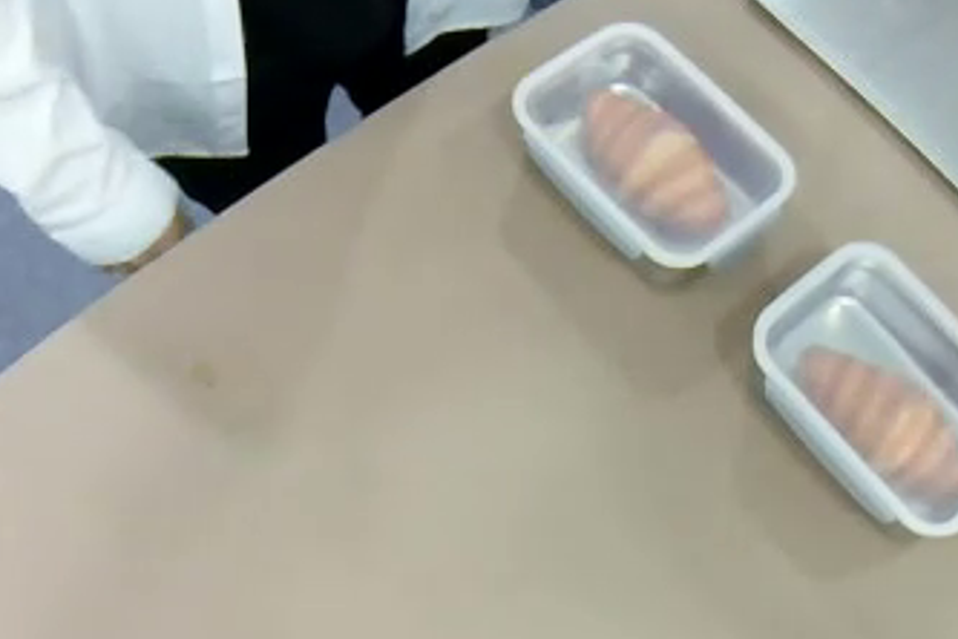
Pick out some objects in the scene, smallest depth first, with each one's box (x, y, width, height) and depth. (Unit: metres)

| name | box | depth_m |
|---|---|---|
| clear plastic container | [512, 23, 285, 248] | 0.729 |
| croissant | [584, 89, 144, 147] | 0.756 |

